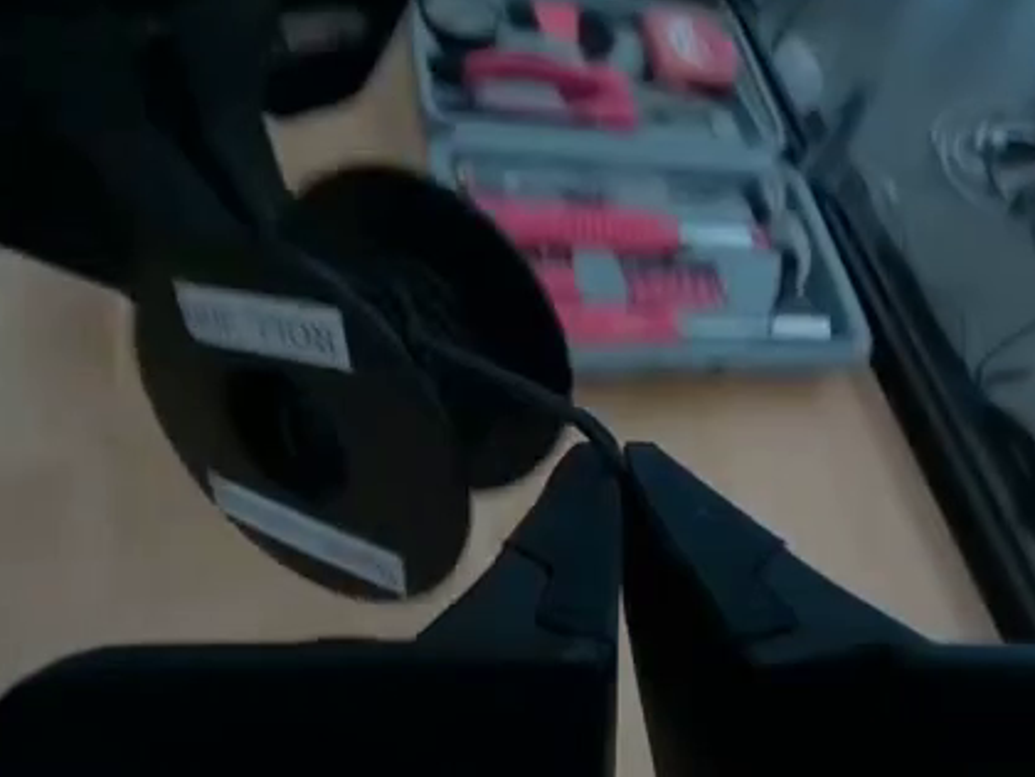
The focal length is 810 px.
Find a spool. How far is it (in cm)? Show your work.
Position in the image: (333, 437)
Opposite edges: (287, 210), (447, 574)
Apparent size = sqrt((447 - 287)^2 + (574 - 210)^2) = 398 px
True size: about 7.9 cm
Depth = focal length * true size / apparent size = 810 * 7.9 / 398 = 16.1 cm
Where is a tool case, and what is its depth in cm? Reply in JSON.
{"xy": [609, 139], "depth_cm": 40.6}
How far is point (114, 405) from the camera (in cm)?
29.3
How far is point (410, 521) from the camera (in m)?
0.151
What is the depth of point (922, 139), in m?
1.909
